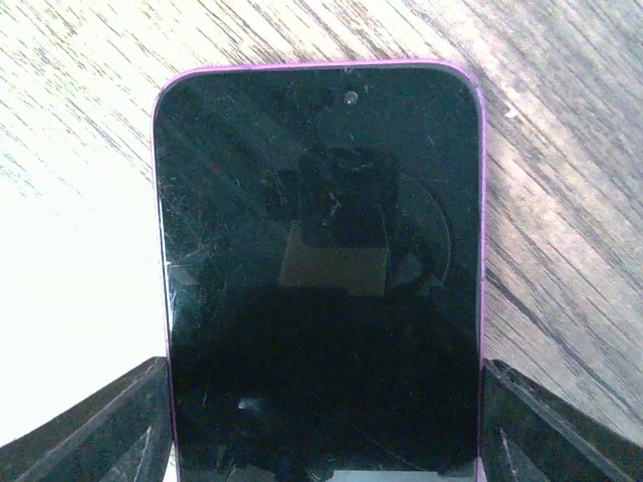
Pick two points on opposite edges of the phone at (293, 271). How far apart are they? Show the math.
Actual span ~ 7.0 cm
Edge pixels: (165, 271), (482, 271)
Span in pixels = 482 - 165 = 317 px
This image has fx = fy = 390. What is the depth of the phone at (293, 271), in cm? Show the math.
Depth = focal length * actual span / span in pixels = 390 * 7.0 / 317 = 8.6 cm
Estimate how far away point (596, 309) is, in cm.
9.6
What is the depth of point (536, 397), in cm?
7.1
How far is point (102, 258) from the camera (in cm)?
9.5
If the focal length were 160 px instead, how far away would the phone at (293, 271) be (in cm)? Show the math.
Depth = focal length * actual span / span in pixels = 160 * 7.0 / 317 = 3.5 cm
